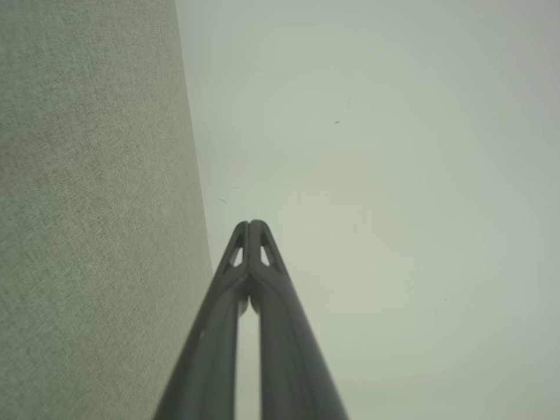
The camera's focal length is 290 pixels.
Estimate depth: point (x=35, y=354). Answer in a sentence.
The camera depth at point (x=35, y=354) is 14.0 cm.
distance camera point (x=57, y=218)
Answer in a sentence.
Point (x=57, y=218) has a depth from the camera of 15.7 cm.
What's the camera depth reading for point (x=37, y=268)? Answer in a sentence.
Point (x=37, y=268) lies at roughly 14.4 cm from the camera.
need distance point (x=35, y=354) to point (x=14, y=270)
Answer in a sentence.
Between point (x=35, y=354) and point (x=14, y=270), the distance is 5.3 cm.
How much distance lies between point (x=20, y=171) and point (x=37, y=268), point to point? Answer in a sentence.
The distance separating point (x=20, y=171) and point (x=37, y=268) is roughly 5.5 cm.
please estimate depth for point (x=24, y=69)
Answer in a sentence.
From where the picture was taken, point (x=24, y=69) is about 13.8 cm away.
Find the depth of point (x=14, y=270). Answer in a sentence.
The camera depth at point (x=14, y=270) is 13.0 cm.
